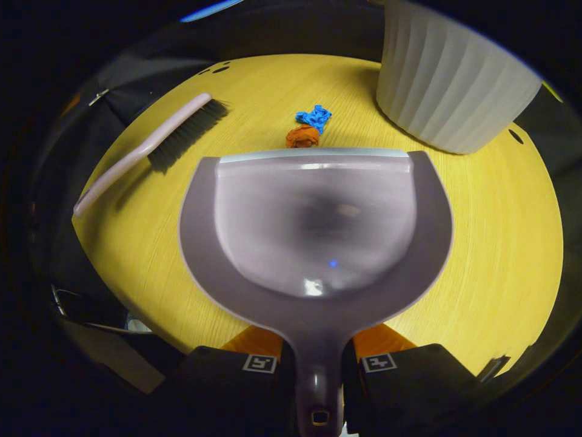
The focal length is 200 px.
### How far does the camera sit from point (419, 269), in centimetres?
10.9

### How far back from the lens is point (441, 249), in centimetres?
10.2

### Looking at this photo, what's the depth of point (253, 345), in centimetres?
8.3

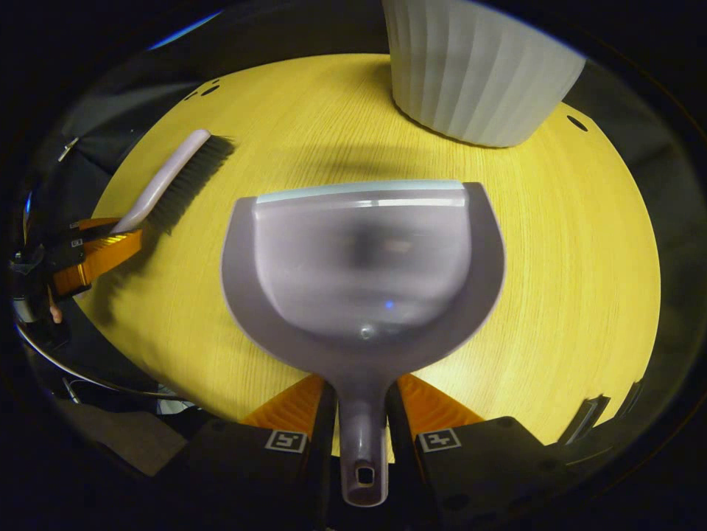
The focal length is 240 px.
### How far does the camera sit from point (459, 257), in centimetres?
16.0

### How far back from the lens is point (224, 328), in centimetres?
16.6

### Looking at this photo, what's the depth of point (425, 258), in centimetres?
16.4

